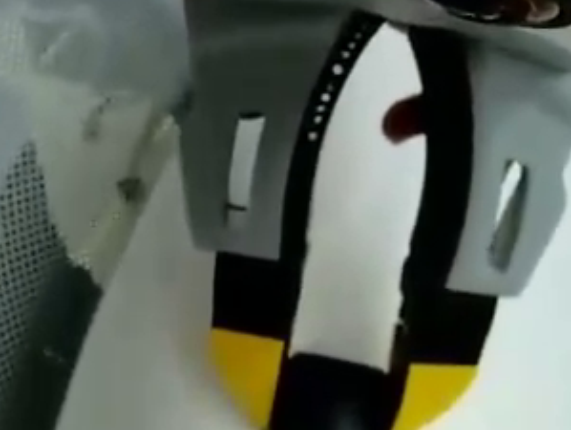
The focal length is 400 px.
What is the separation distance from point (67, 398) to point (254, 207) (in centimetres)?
11.5

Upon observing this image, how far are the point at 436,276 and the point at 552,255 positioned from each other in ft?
0.404

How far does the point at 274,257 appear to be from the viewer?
0.102 m

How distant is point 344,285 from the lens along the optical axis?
163mm

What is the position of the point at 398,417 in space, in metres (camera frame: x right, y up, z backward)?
(0.036, -0.063, -0.113)

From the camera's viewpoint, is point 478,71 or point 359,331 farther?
point 359,331

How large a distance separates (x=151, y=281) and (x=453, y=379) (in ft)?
0.403

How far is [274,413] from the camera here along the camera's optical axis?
125 mm

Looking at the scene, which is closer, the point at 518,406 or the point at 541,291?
the point at 518,406

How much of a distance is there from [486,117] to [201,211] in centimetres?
7.1

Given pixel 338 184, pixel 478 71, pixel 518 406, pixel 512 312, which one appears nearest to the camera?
pixel 478 71

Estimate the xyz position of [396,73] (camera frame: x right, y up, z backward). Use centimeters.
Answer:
(6.7, 9.3, -24.0)

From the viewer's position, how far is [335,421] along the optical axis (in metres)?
0.121

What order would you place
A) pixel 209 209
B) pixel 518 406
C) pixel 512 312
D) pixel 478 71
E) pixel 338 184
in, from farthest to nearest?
1. pixel 338 184
2. pixel 512 312
3. pixel 518 406
4. pixel 209 209
5. pixel 478 71

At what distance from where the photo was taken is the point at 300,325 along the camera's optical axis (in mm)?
154

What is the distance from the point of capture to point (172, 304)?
157 mm

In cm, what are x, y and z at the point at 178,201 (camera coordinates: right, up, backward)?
(-4.9, 0.8, -18.4)

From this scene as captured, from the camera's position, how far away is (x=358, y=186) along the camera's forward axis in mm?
190

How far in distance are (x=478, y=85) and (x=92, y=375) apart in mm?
163

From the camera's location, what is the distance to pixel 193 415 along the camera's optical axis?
13.4 cm

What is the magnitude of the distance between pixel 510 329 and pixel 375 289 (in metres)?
0.065

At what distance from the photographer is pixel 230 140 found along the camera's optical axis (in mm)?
94

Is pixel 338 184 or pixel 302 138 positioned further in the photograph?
pixel 338 184
